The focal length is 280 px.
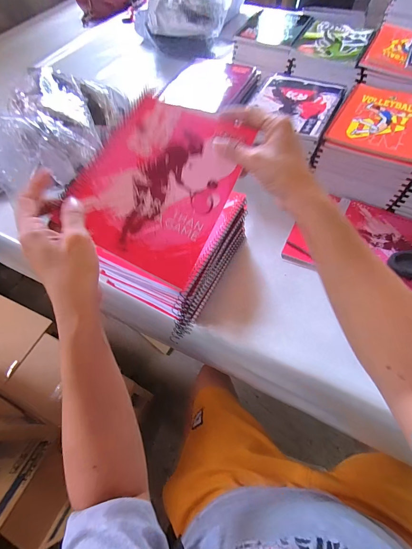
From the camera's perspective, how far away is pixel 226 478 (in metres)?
0.446

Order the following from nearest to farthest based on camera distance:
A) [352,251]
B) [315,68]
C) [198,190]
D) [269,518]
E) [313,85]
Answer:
[352,251], [198,190], [269,518], [313,85], [315,68]

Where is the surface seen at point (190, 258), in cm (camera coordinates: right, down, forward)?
(-1.7, -1.8, 30.3)

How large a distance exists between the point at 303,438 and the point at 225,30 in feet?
4.947

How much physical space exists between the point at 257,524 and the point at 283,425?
2.503 feet

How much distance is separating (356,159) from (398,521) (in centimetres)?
54.6

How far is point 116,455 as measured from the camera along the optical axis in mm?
265

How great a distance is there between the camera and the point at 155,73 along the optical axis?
0.897 metres

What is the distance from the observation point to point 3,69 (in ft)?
2.689

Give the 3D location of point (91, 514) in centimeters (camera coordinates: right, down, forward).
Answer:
(-9.5, 19.9, 23.1)

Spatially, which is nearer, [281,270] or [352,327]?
[352,327]

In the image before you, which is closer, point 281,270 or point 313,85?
point 281,270

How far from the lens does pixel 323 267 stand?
0.285m

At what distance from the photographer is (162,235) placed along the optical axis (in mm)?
304

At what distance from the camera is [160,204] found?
0.309 m

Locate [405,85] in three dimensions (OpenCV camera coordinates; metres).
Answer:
(0.417, -0.395, 0.584)

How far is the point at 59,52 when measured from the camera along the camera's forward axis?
0.883m

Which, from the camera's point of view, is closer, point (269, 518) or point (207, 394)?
point (269, 518)

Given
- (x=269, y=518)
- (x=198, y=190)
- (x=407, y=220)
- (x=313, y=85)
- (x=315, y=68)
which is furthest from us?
(x=315, y=68)

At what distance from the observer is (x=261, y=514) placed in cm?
36.1

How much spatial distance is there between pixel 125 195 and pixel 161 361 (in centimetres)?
83.8

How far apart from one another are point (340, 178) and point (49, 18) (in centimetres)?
117.1

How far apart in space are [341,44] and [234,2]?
53.9cm
